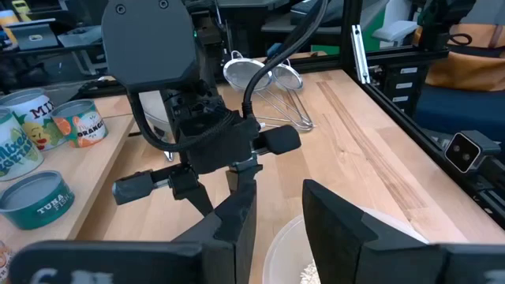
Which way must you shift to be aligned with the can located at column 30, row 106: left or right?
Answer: left
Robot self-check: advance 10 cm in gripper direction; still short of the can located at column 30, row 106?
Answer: yes
